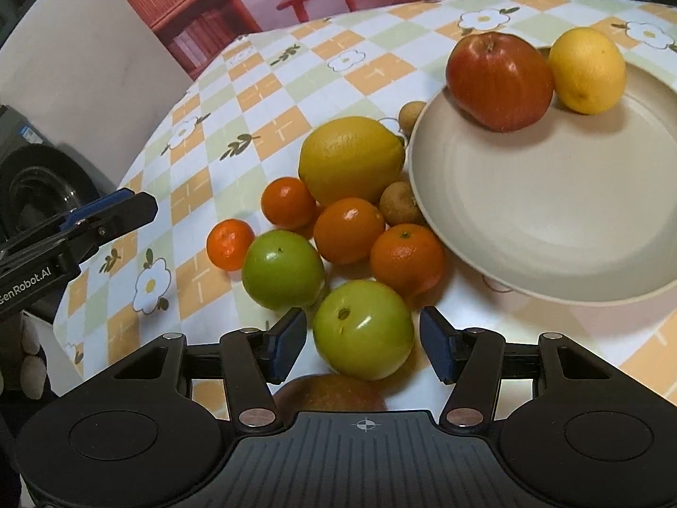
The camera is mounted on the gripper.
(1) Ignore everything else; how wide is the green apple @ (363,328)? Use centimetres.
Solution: 4.0 centimetres
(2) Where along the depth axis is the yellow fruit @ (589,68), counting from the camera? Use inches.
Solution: 6.3 inches
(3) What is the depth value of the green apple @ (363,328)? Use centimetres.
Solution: 12.5 centimetres
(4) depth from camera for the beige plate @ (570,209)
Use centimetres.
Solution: 16.8 centimetres
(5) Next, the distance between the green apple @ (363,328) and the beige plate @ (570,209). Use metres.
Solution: 0.130 metres
